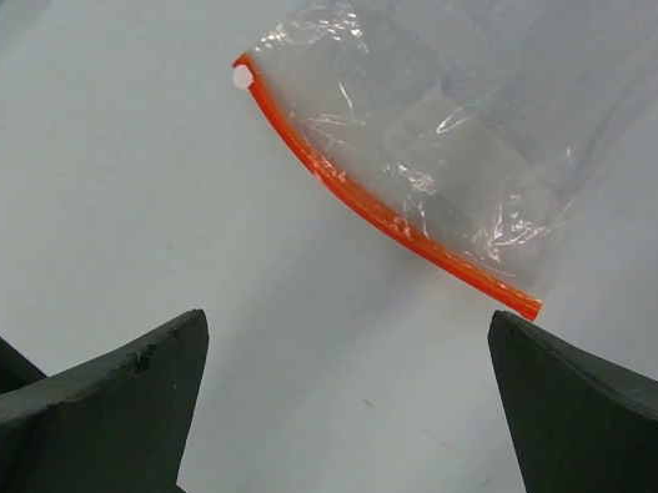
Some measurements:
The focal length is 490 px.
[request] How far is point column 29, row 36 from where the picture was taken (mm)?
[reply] 382 mm.
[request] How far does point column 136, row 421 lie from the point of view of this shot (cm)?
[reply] 10.2 cm.
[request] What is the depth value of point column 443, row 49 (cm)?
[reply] 31.6 cm.
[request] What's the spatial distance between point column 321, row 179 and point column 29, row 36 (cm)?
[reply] 25.3 cm.
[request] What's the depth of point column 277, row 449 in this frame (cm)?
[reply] 37.8 cm.
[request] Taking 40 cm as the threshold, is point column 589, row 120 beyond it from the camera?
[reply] No.
